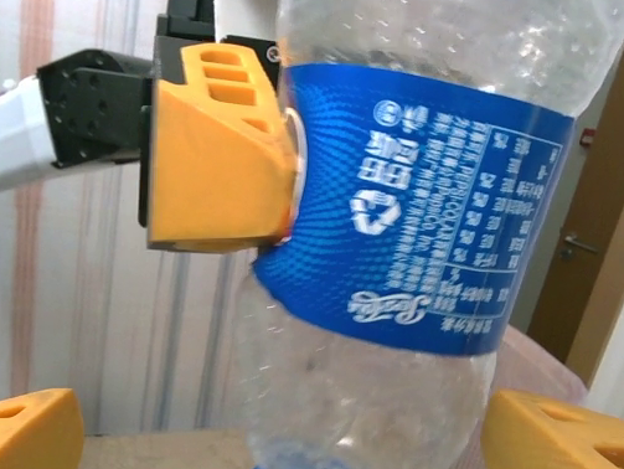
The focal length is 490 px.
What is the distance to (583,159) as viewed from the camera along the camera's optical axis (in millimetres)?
2183

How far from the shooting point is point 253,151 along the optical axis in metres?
0.091

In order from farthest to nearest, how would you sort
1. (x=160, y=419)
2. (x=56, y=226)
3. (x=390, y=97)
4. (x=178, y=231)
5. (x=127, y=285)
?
(x=160, y=419)
(x=127, y=285)
(x=56, y=226)
(x=178, y=231)
(x=390, y=97)

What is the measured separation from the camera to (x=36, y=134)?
0.896 feet

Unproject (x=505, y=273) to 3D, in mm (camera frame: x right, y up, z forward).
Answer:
(34, -7, 90)

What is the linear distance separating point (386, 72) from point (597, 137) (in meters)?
2.379

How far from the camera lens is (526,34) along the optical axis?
8.0cm

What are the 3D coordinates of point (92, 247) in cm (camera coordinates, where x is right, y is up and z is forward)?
(-32.8, -1.9, 70.7)

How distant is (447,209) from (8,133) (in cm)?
29.4

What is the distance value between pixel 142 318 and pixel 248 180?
29.10 inches

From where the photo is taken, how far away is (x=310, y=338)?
92 millimetres

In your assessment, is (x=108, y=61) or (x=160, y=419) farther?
(x=160, y=419)

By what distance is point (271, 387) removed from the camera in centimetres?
9.7

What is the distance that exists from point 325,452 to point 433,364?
28 mm

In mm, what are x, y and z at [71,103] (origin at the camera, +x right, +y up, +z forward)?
(-128, 70, 250)

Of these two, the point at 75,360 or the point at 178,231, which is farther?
the point at 75,360

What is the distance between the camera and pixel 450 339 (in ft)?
0.293

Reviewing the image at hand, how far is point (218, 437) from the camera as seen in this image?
0.787 m

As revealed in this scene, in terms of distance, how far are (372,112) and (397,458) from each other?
65 mm

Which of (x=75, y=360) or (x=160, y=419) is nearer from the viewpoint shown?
(x=75, y=360)

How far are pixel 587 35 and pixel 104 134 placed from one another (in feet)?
0.734

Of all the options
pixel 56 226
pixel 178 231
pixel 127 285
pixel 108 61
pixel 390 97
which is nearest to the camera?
pixel 390 97

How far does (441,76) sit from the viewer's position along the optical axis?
82 millimetres
